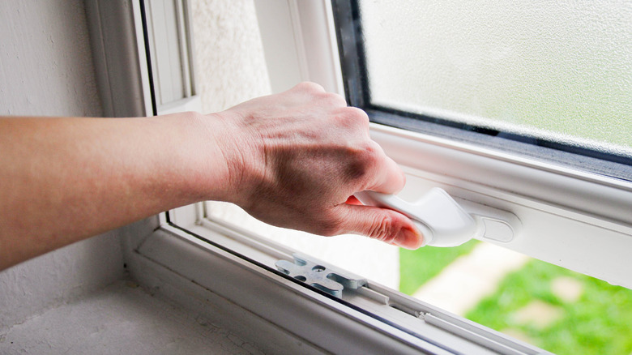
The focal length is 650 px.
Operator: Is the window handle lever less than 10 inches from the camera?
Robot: Nope
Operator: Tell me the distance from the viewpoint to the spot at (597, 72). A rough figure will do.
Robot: 15 inches
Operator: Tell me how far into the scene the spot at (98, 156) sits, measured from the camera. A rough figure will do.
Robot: 11 inches
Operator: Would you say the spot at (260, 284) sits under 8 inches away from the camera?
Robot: Nope
